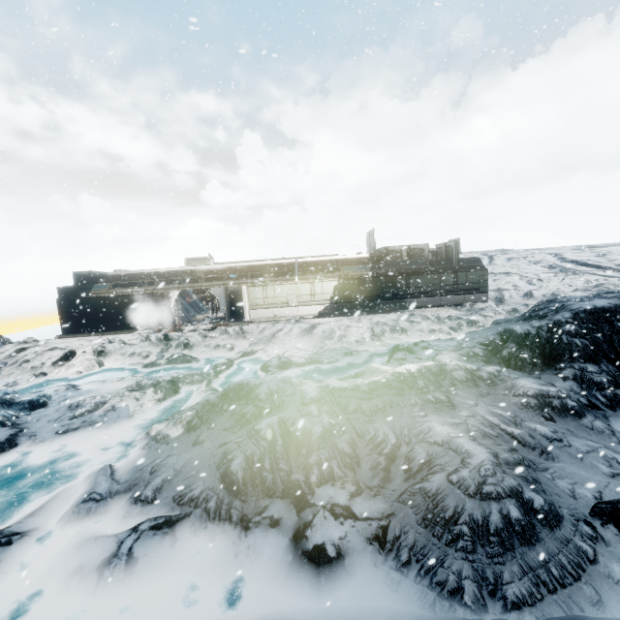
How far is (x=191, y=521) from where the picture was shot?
5.87 m

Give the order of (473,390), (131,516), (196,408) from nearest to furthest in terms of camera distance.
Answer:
(131,516)
(473,390)
(196,408)

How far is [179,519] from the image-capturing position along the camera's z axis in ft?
19.3

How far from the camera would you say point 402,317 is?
66.0 ft

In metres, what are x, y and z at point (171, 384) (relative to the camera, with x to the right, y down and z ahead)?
(-5.93, 3.18, 13.32)

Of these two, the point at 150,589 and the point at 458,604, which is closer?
the point at 458,604

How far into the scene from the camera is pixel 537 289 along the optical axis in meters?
26.8

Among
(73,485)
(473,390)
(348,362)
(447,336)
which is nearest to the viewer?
(73,485)

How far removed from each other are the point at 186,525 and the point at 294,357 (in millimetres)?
10376

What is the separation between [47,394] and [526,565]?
16462 millimetres

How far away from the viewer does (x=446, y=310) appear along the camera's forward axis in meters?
23.4

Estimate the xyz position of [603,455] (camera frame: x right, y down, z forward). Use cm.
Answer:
(630, 314, 667)

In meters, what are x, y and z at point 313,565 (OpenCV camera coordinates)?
(0.05, 3.96, 4.80)

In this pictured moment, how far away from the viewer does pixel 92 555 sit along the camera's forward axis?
17.5 feet

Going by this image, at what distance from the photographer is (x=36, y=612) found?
4.66 m

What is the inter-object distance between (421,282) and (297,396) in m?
18.0

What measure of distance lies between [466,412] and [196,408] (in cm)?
766

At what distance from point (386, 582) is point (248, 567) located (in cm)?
216

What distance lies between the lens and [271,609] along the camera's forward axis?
4430 mm

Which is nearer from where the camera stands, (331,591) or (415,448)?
(331,591)

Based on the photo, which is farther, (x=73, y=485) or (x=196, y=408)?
(x=196, y=408)

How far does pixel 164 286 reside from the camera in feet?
78.0

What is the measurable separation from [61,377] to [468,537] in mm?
19337
